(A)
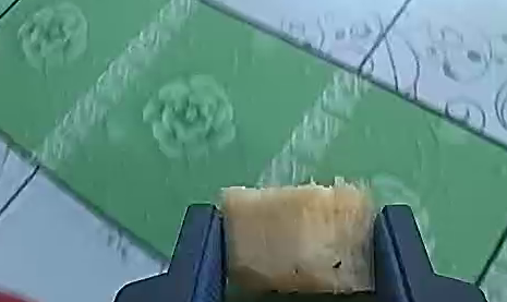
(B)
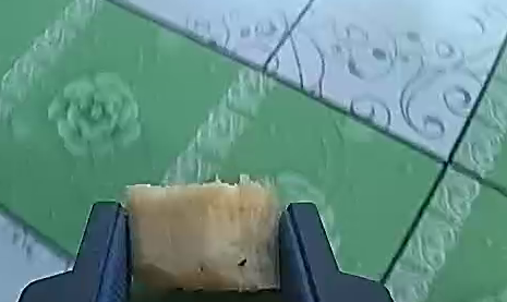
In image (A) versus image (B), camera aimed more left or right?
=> left
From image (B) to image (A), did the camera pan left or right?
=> left
